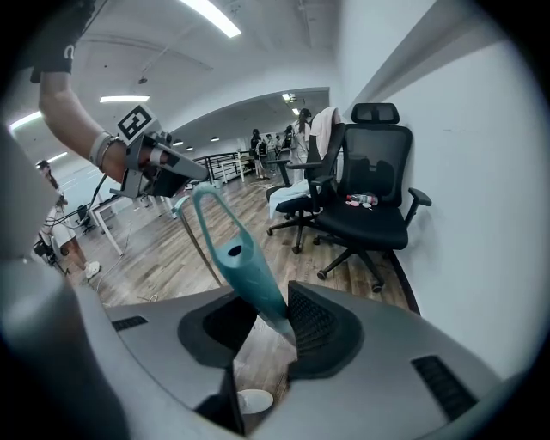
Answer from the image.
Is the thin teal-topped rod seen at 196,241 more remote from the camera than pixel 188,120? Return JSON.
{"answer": false}

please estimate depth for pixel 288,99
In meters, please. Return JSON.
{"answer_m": 3.644}

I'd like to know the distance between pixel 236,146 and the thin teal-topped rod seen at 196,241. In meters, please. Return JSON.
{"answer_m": 5.544}

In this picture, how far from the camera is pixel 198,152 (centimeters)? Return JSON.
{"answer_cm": 497.2}

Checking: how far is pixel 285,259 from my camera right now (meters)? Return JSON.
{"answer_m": 1.064}

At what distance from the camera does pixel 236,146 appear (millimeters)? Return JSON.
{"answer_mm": 4907}

